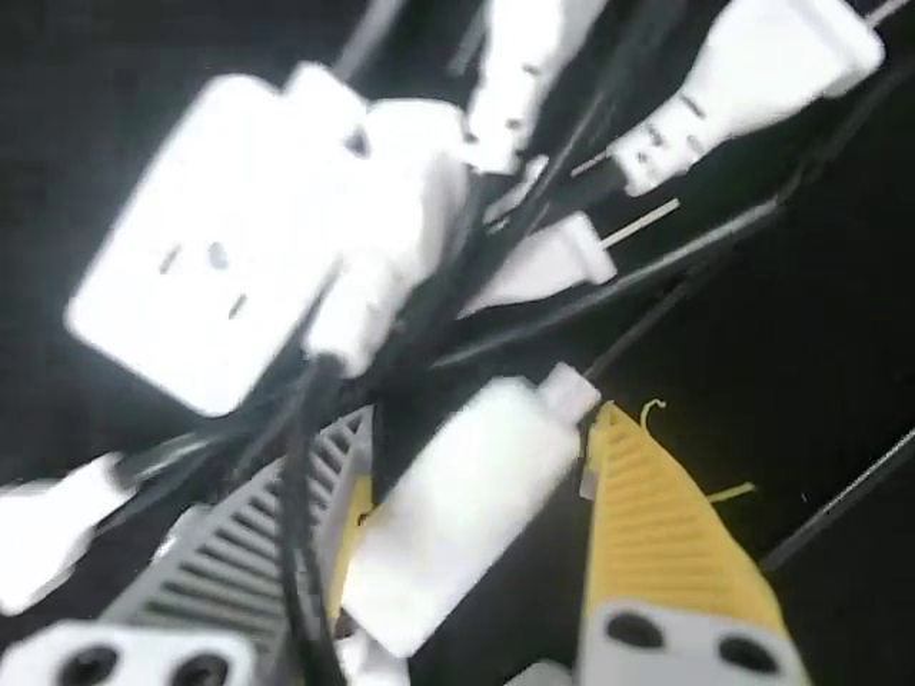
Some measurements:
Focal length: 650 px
- 0.8 cm of clearance, enough for the white plug located at (x=458, y=516)?
- no
- distance from camera to the white plug located at (x=458, y=516)? A rough figure will do. Reply in plain English.
- About 10 cm.
- Determine the length of the white plug located at (x=458, y=516). A rough figure will do. Reply in plain English.
- Roughly 6 cm.
- distance from the loose plug located at (x=551, y=263) to the white plug located at (x=458, y=516)? A rough figure will do. Reply in plain English.
- Approximately 4 cm.
- i need the depth for the loose plug located at (x=551, y=263)
A rough figure will do. Reply in plain English.
- Roughly 10 cm.
